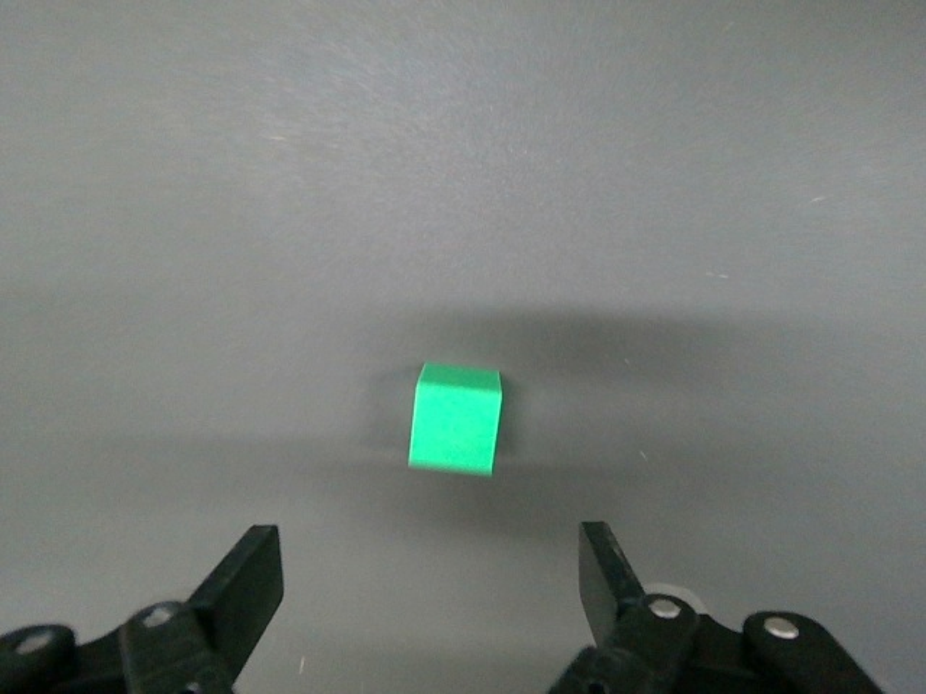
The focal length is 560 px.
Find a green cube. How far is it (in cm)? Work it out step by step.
Pixel: (457, 398)
Edge pixels: (414, 414), (497, 424)
Size in the image = √((497 - 414)² + (424 - 414)²) = 84 px
Real size ≈ 3.3 cm
Distance from the camera = focal length · real size / size in the image = 560 · 3.3 / 84 = 22.0 cm
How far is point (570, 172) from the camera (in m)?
0.238
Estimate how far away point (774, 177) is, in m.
0.237
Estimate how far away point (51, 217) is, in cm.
24.6
